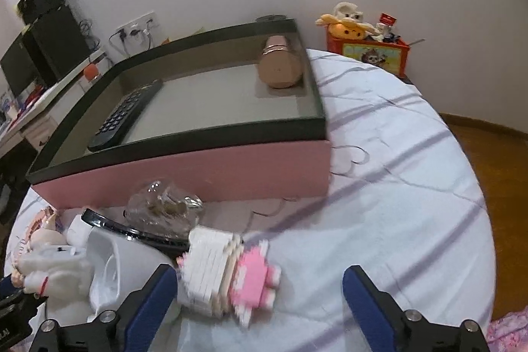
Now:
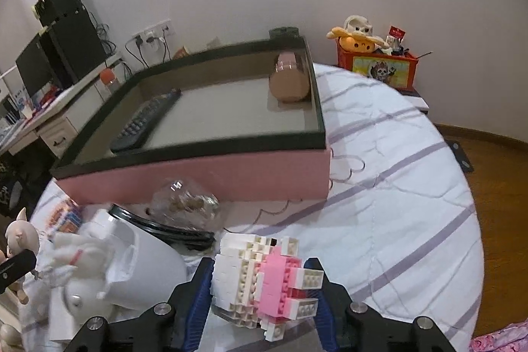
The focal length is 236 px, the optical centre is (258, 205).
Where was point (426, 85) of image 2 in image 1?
[419, 72]
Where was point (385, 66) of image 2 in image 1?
[376, 53]
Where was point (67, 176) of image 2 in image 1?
[43, 180]
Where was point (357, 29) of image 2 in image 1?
[347, 15]
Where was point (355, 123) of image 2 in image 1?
[354, 110]
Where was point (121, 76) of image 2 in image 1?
[105, 71]
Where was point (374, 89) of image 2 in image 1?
[371, 74]
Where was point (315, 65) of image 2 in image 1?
[307, 48]
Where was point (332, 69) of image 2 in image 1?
[325, 53]
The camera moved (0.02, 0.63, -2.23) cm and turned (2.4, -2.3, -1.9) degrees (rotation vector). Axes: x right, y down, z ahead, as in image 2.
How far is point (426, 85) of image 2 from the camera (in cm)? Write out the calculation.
Match in image 1: (419, 72)
Lens distortion: too large to triangulate
Estimated depth ≈ 91.0 cm
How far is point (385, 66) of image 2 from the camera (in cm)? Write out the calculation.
Match in image 1: (376, 53)
Lens distortion: too large to triangulate
Estimated depth ≈ 71.2 cm
